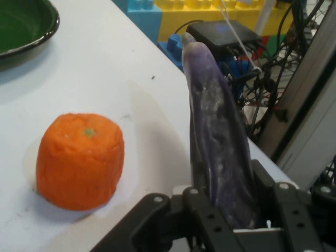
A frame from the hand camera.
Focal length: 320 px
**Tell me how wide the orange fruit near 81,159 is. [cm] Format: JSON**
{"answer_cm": 5.8}

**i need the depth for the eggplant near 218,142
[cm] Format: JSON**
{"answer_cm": 17.0}

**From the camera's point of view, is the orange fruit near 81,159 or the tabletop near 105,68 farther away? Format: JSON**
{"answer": "tabletop"}

